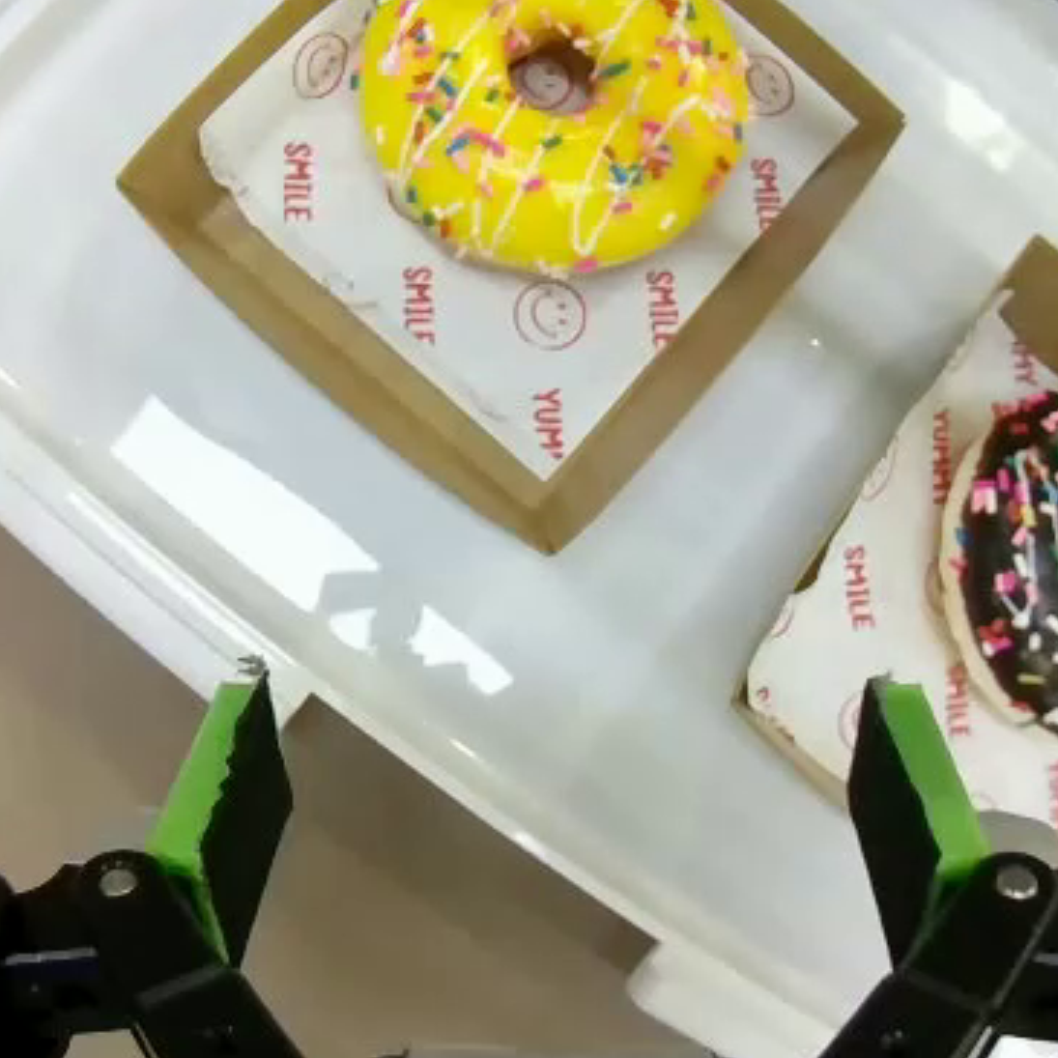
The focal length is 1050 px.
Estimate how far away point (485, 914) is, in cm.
23.5
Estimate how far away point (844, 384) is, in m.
0.256
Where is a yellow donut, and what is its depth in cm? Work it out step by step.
Position in the image: (520, 186)
Edges: (363, 118), (742, 64)
Span in pixels = sqrt((742 - 363)**2 + (118 - 64)**2) = 383 px
Real span ~ 9.0 cm
Distance = focal length * real span / span in pixels = 1050 * 9.0 / 383 = 24.7 cm
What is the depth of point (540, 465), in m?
0.246
